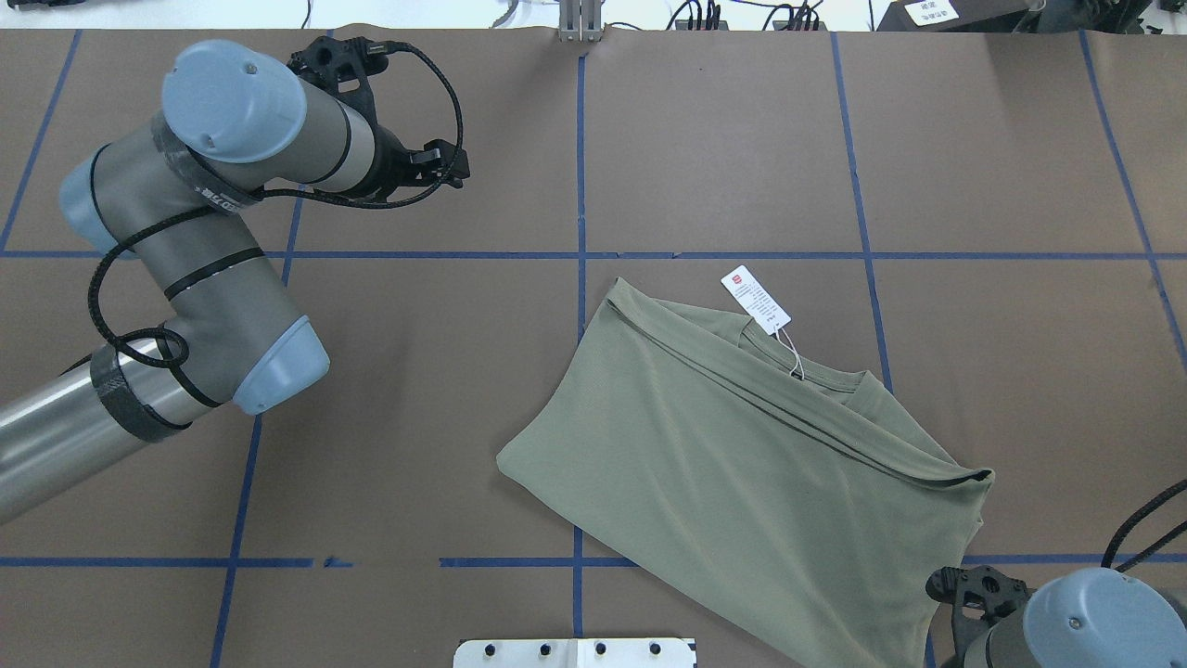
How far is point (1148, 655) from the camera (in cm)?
39.2
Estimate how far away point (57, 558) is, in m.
0.75
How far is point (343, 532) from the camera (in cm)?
76.4
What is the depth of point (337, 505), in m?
0.78
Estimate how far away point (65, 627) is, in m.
0.72
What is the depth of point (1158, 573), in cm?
76.3
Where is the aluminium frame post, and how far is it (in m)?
(580, 20), 0.994 m
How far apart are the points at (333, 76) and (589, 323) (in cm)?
41.9
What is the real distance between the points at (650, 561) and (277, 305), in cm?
48.6
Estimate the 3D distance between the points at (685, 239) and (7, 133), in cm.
100.4
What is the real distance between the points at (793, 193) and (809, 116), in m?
0.14
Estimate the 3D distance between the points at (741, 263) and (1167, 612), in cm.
58.2
